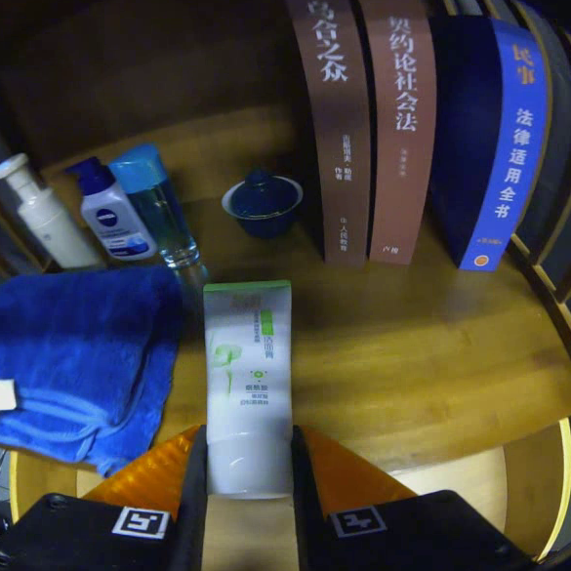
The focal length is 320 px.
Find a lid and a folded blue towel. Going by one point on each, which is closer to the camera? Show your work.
Lid: at (262, 202), depth ≈ 28.0 cm
Folded blue towel: at (75, 359), depth ≈ 18.4 cm
Compare the depths: 18.4 < 28.0
Closer: folded blue towel
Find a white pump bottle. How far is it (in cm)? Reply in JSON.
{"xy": [44, 214], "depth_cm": 24.1}
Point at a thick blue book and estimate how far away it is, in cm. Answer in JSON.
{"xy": [493, 135], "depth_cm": 12.9}
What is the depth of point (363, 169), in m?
0.18
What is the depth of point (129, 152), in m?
0.21
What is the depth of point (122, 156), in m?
0.21
